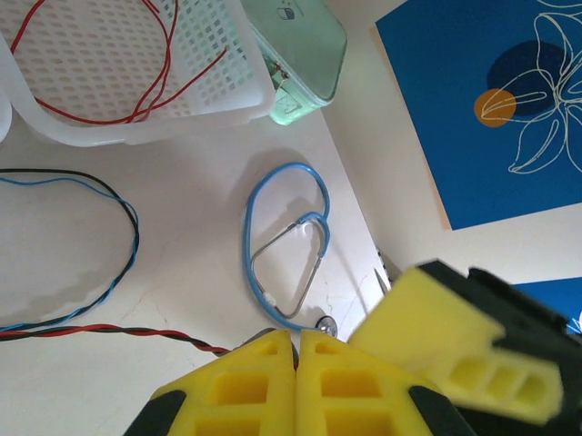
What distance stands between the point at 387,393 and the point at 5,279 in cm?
32.7

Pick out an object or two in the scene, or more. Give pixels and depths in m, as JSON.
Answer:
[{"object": "red-and-black twist", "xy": [115, 329], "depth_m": 0.329}]

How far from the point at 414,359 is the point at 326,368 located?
0.110ft

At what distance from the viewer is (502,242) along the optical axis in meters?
0.637

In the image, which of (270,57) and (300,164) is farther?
(300,164)

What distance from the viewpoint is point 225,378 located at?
72 mm

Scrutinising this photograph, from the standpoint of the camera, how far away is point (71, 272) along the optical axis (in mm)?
314

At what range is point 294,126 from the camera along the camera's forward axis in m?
0.605

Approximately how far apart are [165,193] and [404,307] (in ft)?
1.140

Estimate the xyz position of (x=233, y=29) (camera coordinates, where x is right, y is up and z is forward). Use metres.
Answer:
(-0.068, 0.219, 0.414)

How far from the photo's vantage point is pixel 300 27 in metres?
0.534

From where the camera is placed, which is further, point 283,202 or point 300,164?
point 300,164

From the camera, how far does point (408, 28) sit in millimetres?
622

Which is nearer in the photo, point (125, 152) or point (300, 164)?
point (125, 152)

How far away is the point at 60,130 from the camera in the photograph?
0.240 meters

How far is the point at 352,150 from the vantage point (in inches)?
29.57

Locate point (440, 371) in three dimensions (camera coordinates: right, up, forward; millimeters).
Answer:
(40, -41, 95)

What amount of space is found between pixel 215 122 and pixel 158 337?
0.723 feet
